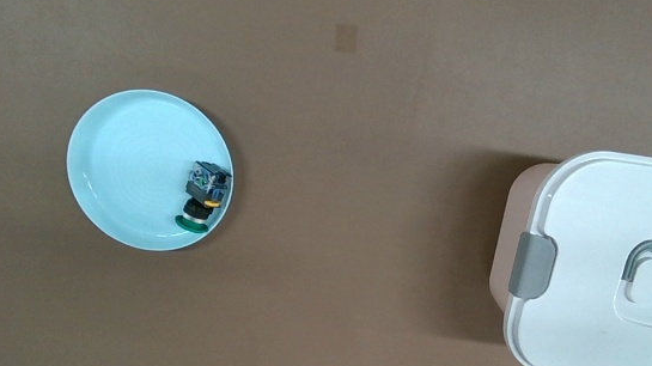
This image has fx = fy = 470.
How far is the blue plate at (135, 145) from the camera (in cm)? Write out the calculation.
Actual size ~ 18.5 cm
Opposite edges: (115, 238), (177, 96)
Apparent size = sqrt((177 - 115)**2 + (238 - 96)**2) = 155 px
Distance from the camera = focal length * actual size / apparent size = 470 * 18.5 / 155 = 56.1 cm
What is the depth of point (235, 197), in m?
0.567
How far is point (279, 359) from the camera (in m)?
0.628
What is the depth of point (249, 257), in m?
0.588
